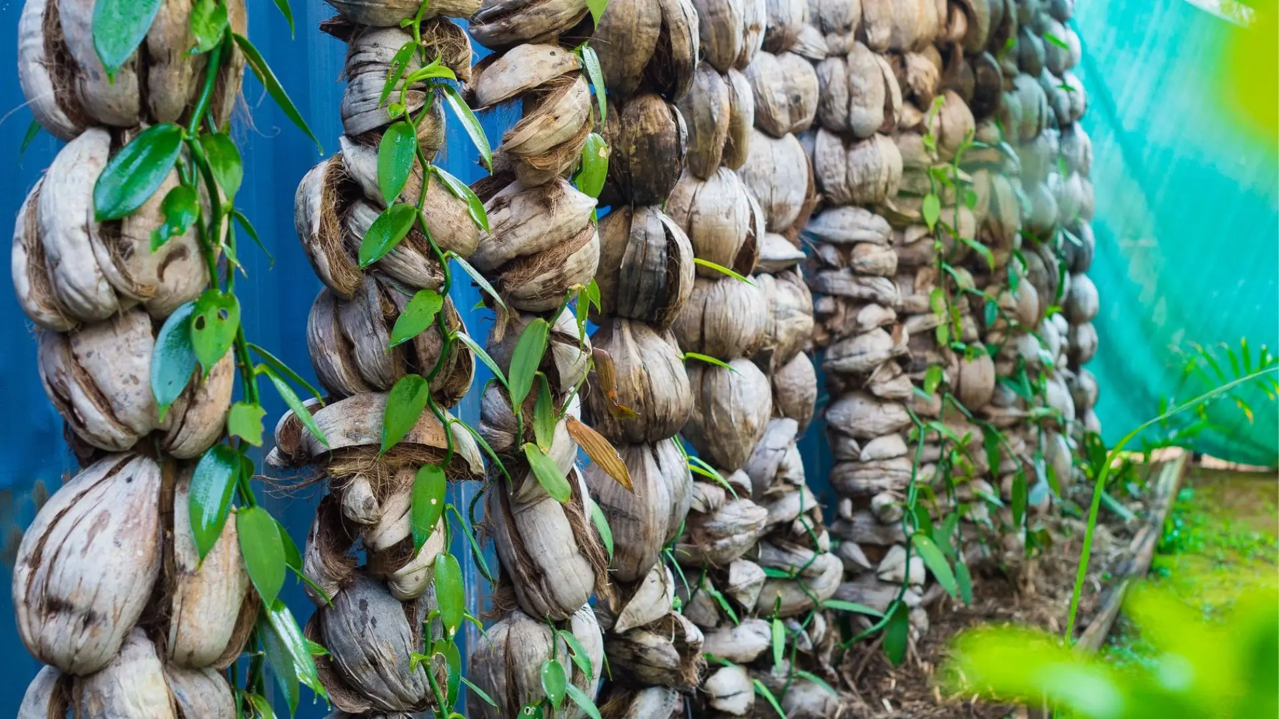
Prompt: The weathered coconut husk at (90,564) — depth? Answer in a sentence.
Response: The weathered coconut husk at (90,564) sits 1.43 meters from the camera.

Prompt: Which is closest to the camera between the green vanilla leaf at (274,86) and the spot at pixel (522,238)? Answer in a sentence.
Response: Checking the green vanilla leaf at (274,86) against the spot at pixel (522,238), the one with less depth is the green vanilla leaf at (274,86).

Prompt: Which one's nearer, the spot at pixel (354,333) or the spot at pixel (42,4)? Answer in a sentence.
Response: Of the spot at pixel (354,333) and the spot at pixel (42,4), the lower depth value goes to the spot at pixel (42,4).

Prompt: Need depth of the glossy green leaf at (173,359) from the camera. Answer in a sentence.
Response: Looking through the camera, the glossy green leaf at (173,359) is about 1.43 meters away.

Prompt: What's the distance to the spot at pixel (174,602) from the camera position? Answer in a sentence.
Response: The camera is separated from the spot at pixel (174,602) by 1.48 meters.

